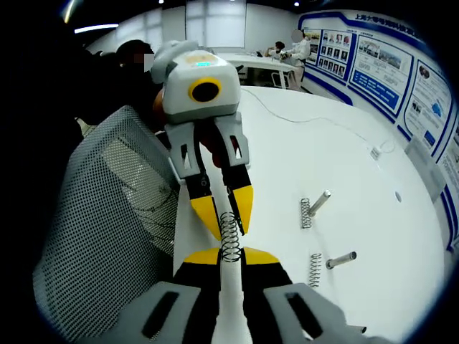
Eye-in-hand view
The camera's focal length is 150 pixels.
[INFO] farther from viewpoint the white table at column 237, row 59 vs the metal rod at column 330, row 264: The white table
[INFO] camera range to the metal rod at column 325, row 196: 0.184 m
